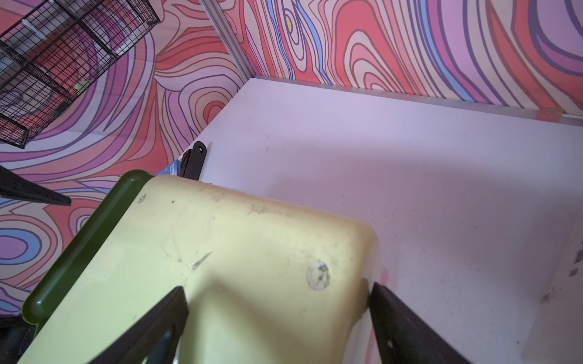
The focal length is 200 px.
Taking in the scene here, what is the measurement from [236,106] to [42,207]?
57.7 cm

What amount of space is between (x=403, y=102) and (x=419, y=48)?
8.5 cm

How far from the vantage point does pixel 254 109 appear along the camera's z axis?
2.029ft

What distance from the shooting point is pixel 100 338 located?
113 mm

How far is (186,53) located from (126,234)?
661mm

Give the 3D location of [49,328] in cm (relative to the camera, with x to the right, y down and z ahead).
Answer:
(-15.4, 9.1, 13.5)

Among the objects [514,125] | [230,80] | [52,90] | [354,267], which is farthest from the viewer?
[230,80]

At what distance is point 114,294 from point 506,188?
0.416m

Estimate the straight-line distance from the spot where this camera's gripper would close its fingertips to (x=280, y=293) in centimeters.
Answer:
1.1

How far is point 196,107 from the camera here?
27.88 inches

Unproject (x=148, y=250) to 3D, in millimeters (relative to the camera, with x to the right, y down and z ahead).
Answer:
(-83, 40, 127)

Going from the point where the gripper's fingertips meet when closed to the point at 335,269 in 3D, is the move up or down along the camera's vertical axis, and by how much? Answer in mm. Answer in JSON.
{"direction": "up", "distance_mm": 17}

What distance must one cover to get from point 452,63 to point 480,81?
4.9 cm

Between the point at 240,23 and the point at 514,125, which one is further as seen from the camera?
the point at 240,23

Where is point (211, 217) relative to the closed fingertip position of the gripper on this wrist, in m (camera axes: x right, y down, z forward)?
(-0.041, -0.031, 0.023)

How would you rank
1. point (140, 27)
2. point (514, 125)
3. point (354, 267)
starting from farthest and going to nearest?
point (140, 27)
point (514, 125)
point (354, 267)

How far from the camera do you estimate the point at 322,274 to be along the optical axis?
0.275 feet

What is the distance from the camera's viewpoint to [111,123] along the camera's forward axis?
572 mm

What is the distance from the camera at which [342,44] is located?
441 mm

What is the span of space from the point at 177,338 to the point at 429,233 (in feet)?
0.995

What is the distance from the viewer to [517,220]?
0.241 meters

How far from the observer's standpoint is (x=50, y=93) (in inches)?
18.20

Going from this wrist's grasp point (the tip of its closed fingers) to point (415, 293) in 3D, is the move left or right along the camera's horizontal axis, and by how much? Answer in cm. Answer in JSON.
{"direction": "right", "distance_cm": 16.0}

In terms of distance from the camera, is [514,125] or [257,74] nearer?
[514,125]

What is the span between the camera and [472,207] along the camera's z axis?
26.6 centimetres

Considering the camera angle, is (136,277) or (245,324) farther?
(136,277)

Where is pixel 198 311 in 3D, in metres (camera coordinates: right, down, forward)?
(-0.039, 0.056, 0.095)
